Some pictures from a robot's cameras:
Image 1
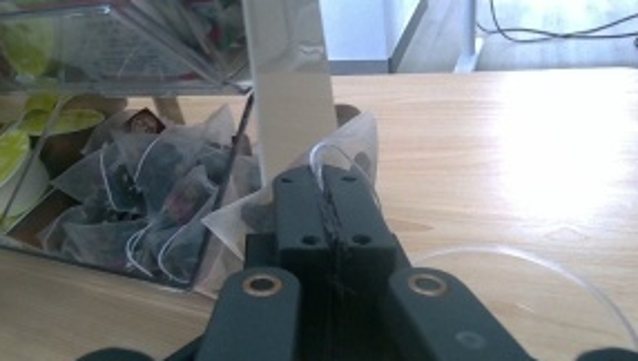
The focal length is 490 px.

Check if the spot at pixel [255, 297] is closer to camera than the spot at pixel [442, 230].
Yes
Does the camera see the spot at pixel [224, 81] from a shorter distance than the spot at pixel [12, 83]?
Yes
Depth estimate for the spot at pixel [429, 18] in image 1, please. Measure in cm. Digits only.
227.8
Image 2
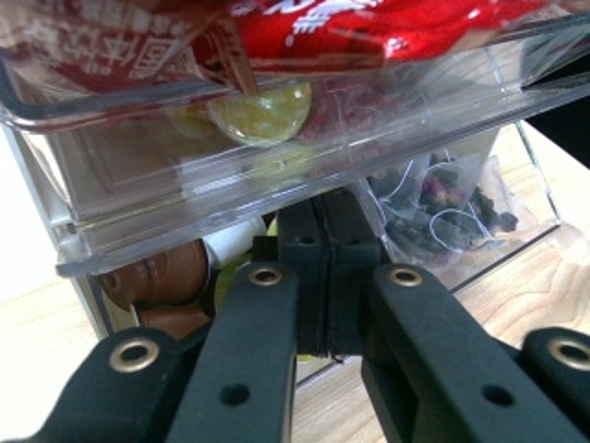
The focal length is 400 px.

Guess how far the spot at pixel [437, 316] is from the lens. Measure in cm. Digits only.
6.7
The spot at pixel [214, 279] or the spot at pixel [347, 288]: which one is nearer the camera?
spot at pixel [347, 288]
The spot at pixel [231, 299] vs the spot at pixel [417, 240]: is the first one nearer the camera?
Yes
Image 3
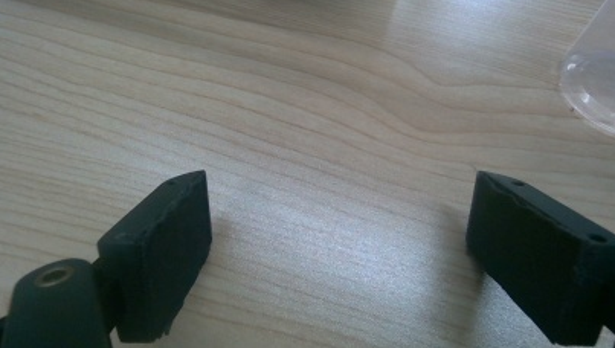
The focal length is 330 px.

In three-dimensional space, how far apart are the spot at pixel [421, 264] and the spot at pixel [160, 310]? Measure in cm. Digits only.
7.2
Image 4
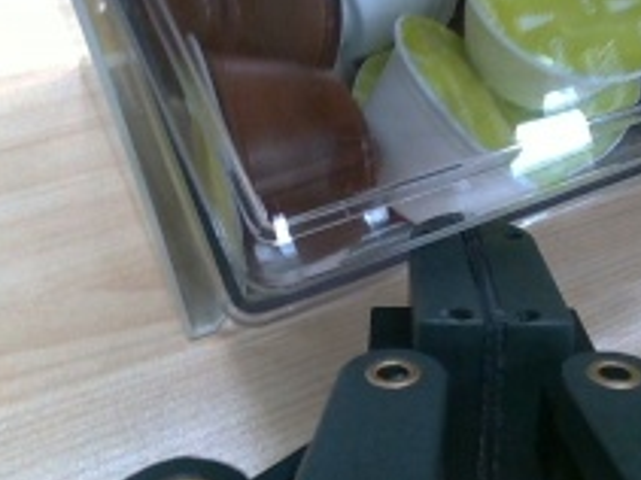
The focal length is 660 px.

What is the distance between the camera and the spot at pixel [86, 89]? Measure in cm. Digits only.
25.3
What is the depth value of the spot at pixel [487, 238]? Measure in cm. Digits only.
12.7
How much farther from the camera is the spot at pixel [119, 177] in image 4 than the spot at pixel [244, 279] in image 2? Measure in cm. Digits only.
15.0
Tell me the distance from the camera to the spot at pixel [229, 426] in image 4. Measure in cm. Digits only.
17.8
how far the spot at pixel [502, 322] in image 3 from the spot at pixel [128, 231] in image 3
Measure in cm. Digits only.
9.8
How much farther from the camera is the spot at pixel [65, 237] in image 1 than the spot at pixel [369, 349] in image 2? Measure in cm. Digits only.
17.6
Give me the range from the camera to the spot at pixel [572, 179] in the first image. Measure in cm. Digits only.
32.6
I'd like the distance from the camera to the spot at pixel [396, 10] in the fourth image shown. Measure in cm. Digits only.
16.4
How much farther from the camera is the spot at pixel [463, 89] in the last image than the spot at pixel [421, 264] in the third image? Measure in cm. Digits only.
3.9
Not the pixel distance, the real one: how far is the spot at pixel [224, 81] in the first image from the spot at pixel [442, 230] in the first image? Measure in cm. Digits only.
16.7
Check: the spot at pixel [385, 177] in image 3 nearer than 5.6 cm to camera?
No
